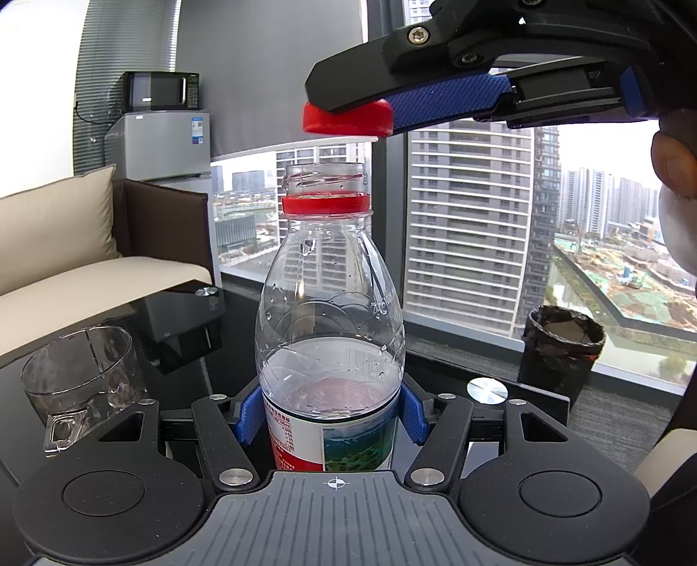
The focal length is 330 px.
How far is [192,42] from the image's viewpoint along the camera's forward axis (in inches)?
55.13

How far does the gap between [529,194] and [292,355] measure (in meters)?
1.14

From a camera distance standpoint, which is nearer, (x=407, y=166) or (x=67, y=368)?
(x=67, y=368)

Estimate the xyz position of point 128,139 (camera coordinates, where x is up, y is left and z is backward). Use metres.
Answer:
(0.767, 0.940, -1.144)

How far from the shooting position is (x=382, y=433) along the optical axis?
12.4 cm

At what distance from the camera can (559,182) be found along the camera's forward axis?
0.84 m

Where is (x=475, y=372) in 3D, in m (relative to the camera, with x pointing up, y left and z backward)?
(-0.064, -0.139, -0.293)

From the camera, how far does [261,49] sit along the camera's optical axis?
1.15 meters

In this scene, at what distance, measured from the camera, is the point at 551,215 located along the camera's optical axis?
89.9cm

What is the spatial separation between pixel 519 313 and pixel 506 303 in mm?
61

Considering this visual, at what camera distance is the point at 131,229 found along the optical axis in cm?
119.4

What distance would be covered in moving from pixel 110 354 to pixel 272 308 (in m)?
0.15

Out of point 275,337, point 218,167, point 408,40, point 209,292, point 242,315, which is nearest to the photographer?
point 408,40

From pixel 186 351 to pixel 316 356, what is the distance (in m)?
0.30

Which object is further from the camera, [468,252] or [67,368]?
[468,252]

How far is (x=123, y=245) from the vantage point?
121.3cm

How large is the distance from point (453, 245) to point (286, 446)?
117.6 cm

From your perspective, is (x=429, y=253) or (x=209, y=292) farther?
(x=429, y=253)

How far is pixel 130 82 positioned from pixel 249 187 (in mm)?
900

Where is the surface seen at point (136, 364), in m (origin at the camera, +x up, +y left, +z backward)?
(-0.033, 0.113, -0.162)

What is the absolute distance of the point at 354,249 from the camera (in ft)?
0.36

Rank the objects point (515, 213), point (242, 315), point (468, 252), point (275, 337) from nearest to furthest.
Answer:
1. point (275, 337)
2. point (242, 315)
3. point (515, 213)
4. point (468, 252)

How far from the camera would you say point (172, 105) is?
4.389 feet
